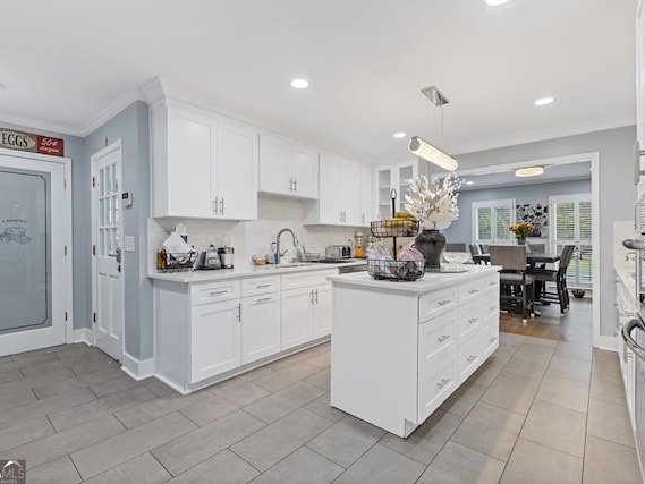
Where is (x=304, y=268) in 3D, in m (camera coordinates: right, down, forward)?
(-0.19, 0.27, 3.43)

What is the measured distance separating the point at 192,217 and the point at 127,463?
183cm

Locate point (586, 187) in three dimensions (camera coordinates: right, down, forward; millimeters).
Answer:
(5633, -1163, 7203)

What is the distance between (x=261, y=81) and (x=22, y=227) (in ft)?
9.97

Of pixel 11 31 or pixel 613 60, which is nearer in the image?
pixel 11 31

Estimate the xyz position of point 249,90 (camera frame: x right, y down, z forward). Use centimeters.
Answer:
(-63, -132, 288)

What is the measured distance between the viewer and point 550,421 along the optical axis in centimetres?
220

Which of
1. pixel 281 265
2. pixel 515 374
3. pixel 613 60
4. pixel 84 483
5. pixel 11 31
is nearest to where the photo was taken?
pixel 84 483

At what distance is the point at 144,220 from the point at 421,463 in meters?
2.70

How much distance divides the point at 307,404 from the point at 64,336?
313 cm

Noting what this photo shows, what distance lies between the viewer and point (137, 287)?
2844mm

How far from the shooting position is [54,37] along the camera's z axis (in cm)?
209

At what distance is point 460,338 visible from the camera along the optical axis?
2385 millimetres

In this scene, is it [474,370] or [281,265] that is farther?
[281,265]

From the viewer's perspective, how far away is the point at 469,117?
3.59m

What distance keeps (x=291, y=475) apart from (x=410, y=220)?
5.23 feet

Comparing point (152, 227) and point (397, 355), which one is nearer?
point (397, 355)

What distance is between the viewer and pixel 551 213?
7.56m

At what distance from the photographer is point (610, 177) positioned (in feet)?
12.2

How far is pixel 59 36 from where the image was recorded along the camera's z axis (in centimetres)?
208

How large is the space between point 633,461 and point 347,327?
1.66m

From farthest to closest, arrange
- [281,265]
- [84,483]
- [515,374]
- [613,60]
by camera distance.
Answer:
[281,265] → [515,374] → [613,60] → [84,483]

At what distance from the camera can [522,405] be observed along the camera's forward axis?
240 cm
